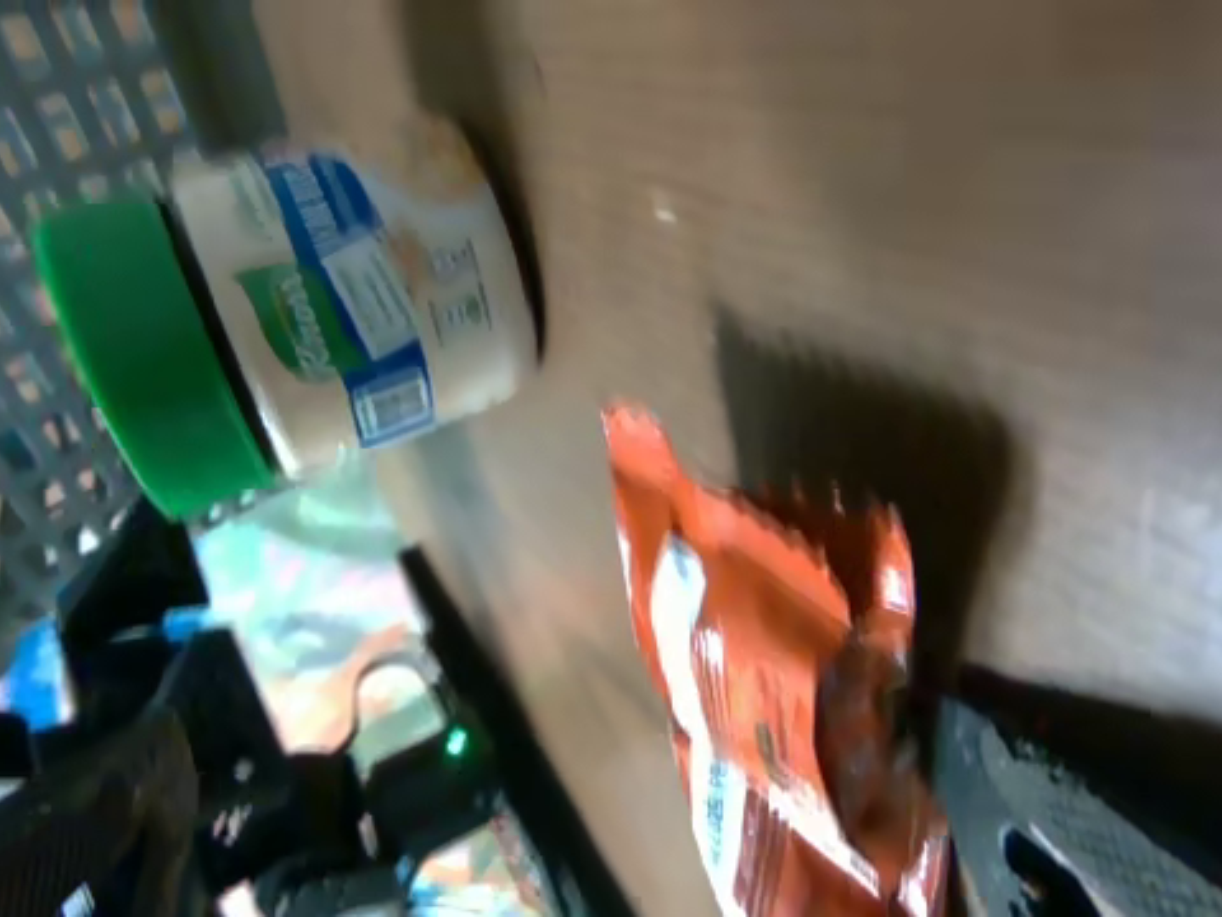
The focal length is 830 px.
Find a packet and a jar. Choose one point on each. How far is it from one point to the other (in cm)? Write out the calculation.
Packet: at (770, 587), depth ≈ 8.8 cm
Jar: at (288, 301), depth ≈ 15.1 cm
Gap in the image plane ≈ 8.4 cm
Depth gap = 15.1 - 8.8 = 6.3 cm
Total distance = √(gap in the image plane² + depth gap²) = √(8.4² + 6.3²) = 10.5 cm
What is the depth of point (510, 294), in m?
0.164
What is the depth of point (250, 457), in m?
0.162
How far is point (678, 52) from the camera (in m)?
0.088
